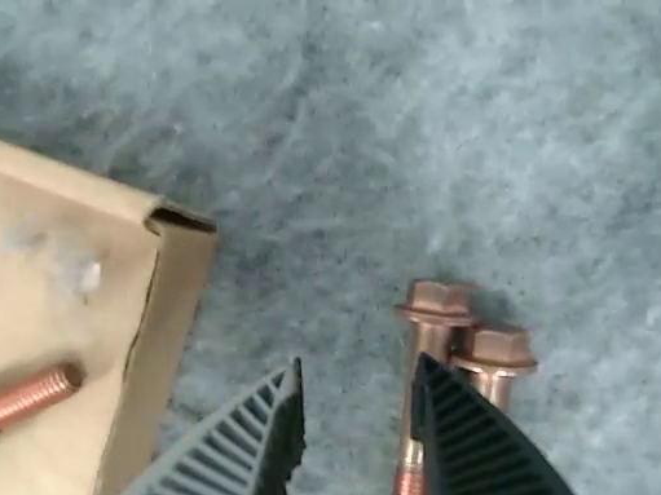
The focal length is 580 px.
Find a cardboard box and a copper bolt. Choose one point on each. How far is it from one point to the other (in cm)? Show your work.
Cardboard box: at (36, 219), depth ≈ 15.9 cm
Copper bolt: at (496, 356), depth ≈ 13.6 cm
Difference in the image plane ≈ 12.5 cm
Depth difference = 15.9 - 13.6 = 2.3 cm
Total distance = √(difference in the image plane² + depth difference²) = √(12.5² + 2.3²) = 12.7 cm
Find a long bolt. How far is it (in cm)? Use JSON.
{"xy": [20, 401], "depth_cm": 15.1}
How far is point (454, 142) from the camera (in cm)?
14.7
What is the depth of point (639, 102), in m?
0.141
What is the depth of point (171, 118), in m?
0.153
